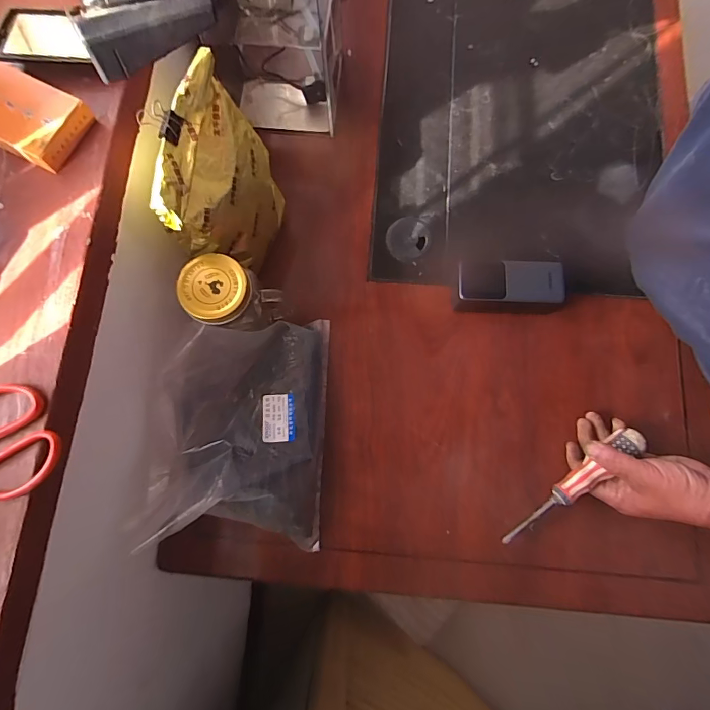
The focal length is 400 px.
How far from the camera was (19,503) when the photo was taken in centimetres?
28.2

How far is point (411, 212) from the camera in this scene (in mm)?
556

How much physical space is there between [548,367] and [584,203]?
235 mm

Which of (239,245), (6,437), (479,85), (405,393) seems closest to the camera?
(6,437)

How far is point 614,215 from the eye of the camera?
1.762 ft

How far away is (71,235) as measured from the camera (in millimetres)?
325

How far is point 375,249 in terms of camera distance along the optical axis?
543 mm

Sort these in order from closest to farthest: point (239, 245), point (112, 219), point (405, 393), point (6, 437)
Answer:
point (6, 437) < point (112, 219) < point (239, 245) < point (405, 393)

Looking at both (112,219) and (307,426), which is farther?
(307,426)

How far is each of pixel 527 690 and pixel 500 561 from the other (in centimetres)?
125.5

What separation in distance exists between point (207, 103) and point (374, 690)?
99.6cm

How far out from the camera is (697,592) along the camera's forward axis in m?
0.449

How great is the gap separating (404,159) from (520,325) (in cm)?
28.7

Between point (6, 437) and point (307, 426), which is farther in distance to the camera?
point (307, 426)

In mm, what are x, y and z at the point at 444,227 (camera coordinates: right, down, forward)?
(123, -175, 547)

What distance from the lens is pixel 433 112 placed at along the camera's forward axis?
588mm

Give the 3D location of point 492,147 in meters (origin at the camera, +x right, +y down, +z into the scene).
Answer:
(0.198, -0.299, 0.575)

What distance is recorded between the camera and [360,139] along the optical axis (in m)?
0.588

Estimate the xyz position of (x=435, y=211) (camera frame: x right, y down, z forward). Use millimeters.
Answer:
(111, -199, 552)

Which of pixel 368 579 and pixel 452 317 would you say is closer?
pixel 368 579

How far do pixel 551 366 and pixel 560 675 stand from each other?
139.7 cm

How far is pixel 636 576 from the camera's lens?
18.10 inches

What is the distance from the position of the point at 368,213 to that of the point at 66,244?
0.366 m
